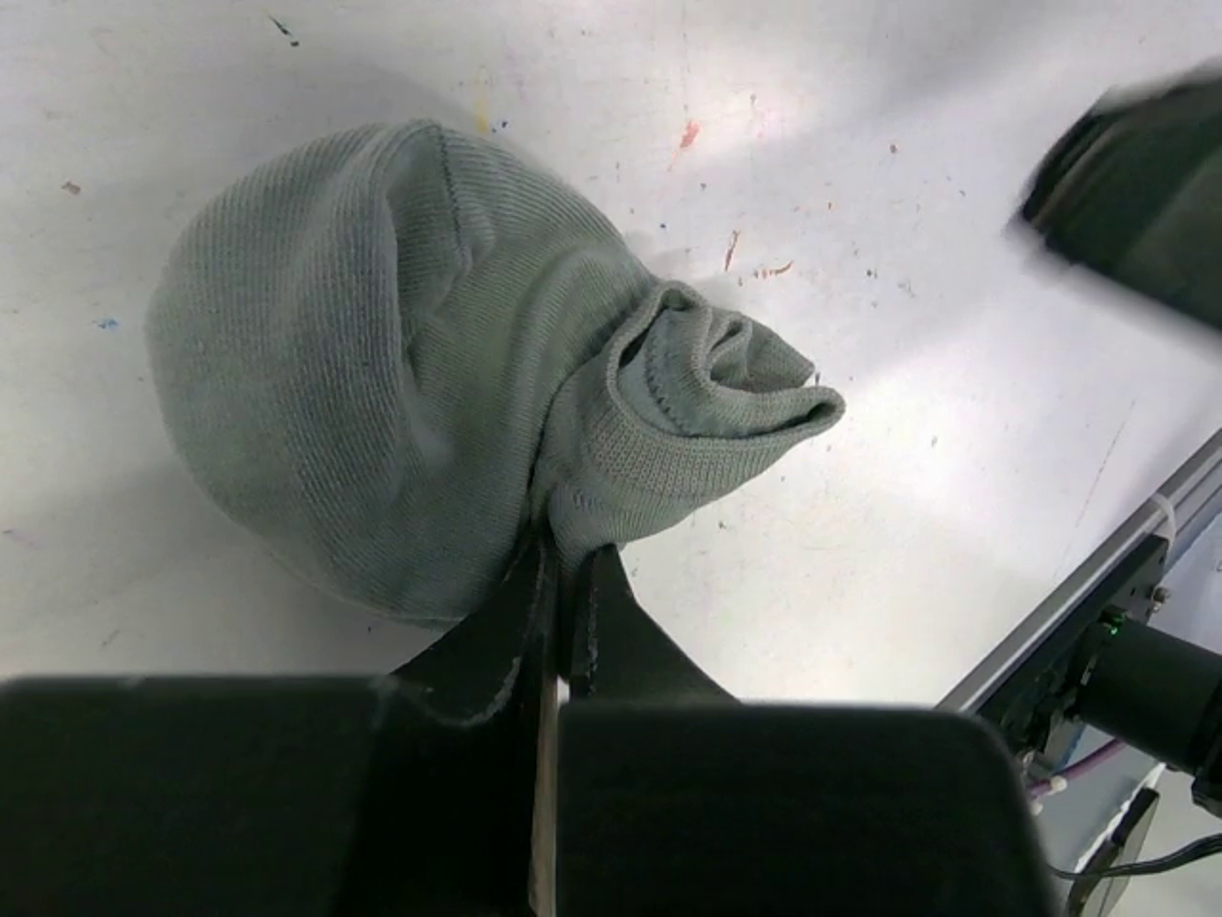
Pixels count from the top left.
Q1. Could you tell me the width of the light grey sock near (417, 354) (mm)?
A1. Probably around 87 mm.

